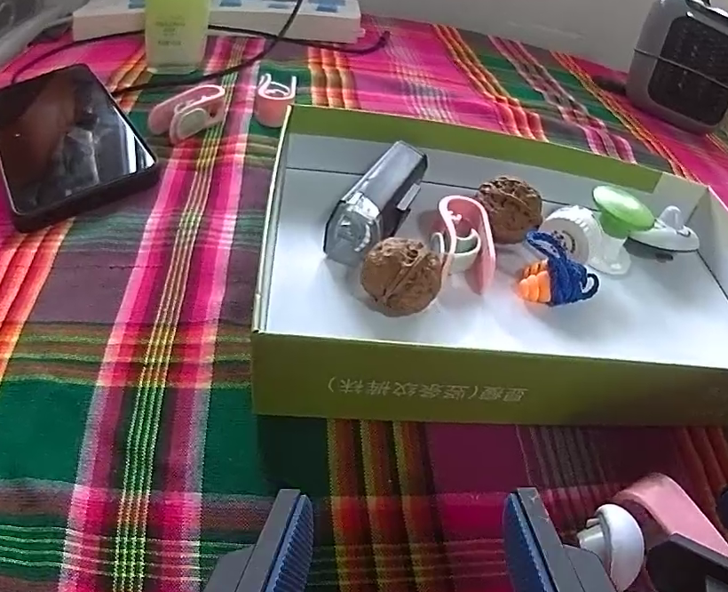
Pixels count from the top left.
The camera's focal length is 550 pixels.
[INFO] farther one between the spot at <539, 34> and the spot at <229, 128>: The spot at <539, 34>
[INFO] sensor-to-spot at <27, 127> distance: 25.3 cm
[INFO] black phone pixel: <66, 143>
[INFO] 3D distance between the spot at <623, 387> and the power strip at <221, 14>: 41.9 cm
[INFO] pink clip visible: True
